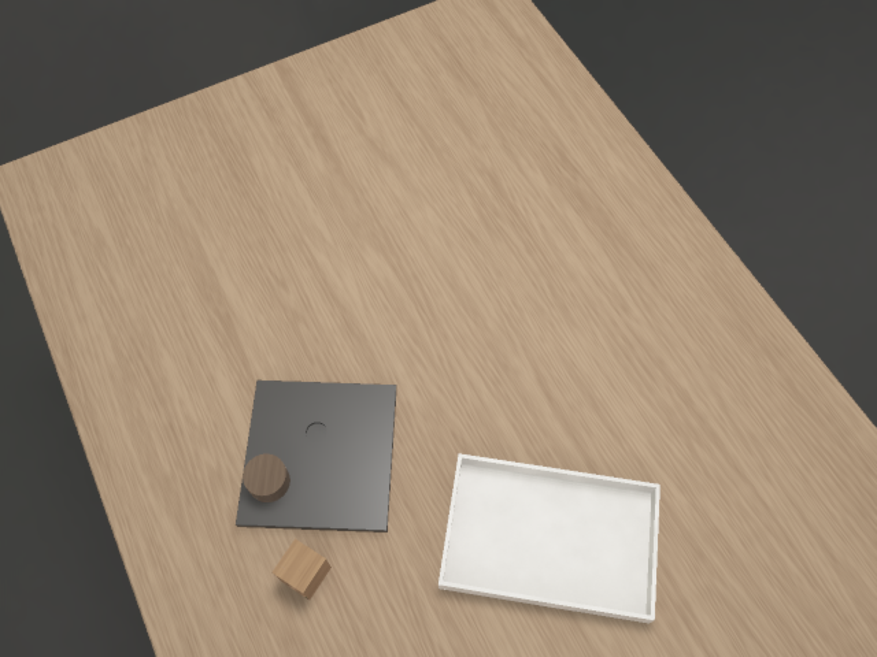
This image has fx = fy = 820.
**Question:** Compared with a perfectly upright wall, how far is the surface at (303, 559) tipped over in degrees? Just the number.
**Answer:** 90

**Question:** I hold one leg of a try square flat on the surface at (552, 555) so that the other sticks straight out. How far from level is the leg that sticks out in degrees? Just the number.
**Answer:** 90

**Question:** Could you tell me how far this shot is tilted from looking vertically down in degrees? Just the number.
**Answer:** 26

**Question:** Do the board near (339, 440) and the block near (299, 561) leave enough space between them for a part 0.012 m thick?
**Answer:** yes

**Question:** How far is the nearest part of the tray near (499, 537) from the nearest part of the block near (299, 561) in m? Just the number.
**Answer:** 0.110

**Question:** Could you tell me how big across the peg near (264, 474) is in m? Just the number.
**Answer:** 0.044

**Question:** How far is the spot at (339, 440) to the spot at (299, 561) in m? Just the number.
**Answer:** 0.142

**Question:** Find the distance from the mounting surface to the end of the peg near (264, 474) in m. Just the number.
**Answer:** 0.027

